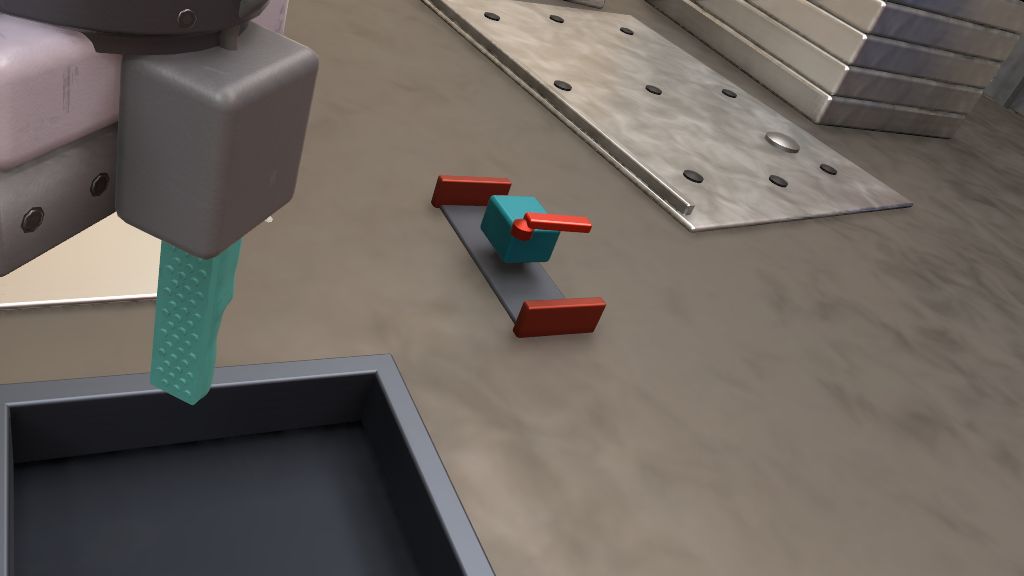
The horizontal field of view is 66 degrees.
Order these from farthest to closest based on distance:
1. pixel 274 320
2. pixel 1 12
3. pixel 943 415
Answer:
1. pixel 943 415
2. pixel 274 320
3. pixel 1 12

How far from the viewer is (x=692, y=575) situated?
449 millimetres

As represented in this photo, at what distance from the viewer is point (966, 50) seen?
4.254 feet

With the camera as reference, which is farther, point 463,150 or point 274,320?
point 463,150

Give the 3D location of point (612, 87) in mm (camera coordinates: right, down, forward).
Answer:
(136, -271, 1073)

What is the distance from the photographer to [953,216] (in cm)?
110.5

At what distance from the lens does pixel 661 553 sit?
455 millimetres

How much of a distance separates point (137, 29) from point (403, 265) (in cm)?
48.3

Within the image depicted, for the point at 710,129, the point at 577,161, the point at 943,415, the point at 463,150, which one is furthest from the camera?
the point at 710,129

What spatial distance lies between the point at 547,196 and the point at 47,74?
0.665 metres

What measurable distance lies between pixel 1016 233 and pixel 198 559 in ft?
3.845

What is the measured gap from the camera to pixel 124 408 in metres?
0.377

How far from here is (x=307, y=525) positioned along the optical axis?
39.8 centimetres

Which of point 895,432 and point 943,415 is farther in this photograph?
point 943,415

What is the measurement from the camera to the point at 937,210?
1.105 m

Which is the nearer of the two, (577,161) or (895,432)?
(895,432)

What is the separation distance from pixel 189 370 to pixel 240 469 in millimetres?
179

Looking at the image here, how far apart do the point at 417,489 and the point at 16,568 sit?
0.174 metres

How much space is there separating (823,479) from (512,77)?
24.93 inches

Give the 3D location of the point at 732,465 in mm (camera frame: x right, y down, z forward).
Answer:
(149, 120, 536)

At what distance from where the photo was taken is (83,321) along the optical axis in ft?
1.514

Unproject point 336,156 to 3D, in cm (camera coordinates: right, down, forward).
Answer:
(-15.7, -11.7, 70.7)

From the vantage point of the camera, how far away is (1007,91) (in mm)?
2126
